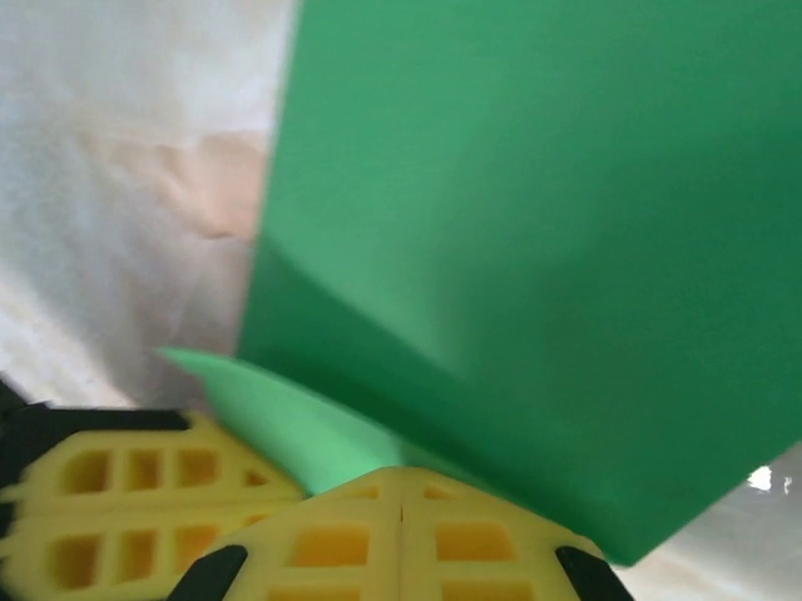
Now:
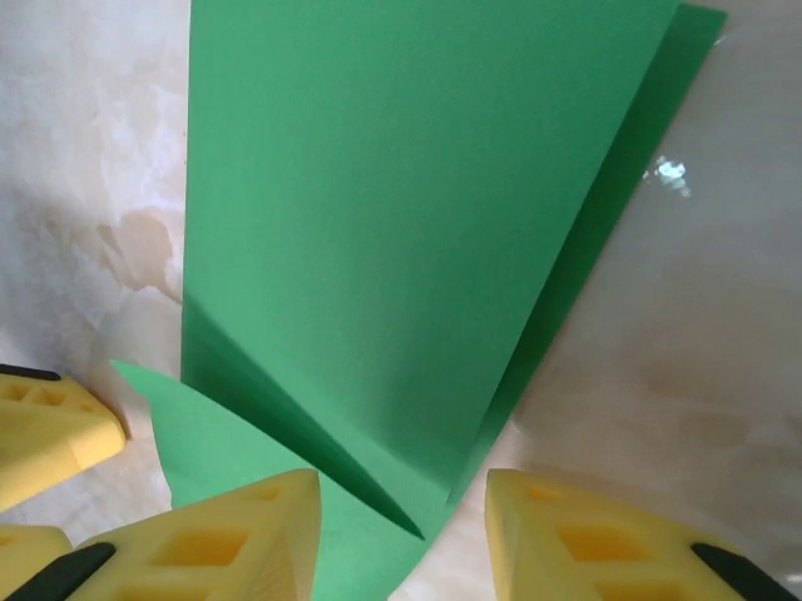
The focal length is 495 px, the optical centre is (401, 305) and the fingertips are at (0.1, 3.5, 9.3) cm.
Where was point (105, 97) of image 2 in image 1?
out of view
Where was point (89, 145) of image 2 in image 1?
[160, 32]
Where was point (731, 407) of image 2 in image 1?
out of view
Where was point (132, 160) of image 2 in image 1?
[228, 60]
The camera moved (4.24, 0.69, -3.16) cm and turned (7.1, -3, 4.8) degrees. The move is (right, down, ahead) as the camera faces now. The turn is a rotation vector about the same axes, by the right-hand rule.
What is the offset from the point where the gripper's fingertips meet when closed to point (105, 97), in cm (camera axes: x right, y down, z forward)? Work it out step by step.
Same point in image 1: out of view, so can't triangulate
Depth ~ 13.5 cm
Right of the camera ~ -8.2 cm
Down from the camera ~ -5.8 cm
Offset = (right, down, depth) - fingertips = (-8.2, -5.8, 13.5) - (0.1, 3.5, 9.3) = (-8.3, -9.3, 4.2) cm
Between the fingers? no
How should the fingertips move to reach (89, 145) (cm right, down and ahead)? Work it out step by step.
Same point in image 1: (160, 32)
Lens distortion: small
Without the rotation = (160, 32) rotated by (-7.1, 3, -4.8) degrees = (186, 130)
Disparity in x = 186 - 89 = 97 px
Pixels from centre = 186 - 401 = -215 px
Depth = (focal length * move right - pixels from centre * move ahead) / disparity = (495 * 4.24 - (-215) * (-3.16)) / 97 = (2098.8 - 679.4) / 97 = 1419.4 / 97 = 14.6 cm
Right of the camera = (x - centre x) * depth / focal length = (89 - 401) * 14.6 / 495 = -9.2 cm
Down from the camera = (y - centre y) * depth / focal length = (145 - 305) * 14.6 / 495 = -4.7 cm
Offset = (right, down, depth) - fingertips = (-9.2, -4.7, 14.6) - (0.1, 3.5, 9.3) = (-9.3, -8.2, 5.3) cm
Between the fingers? no
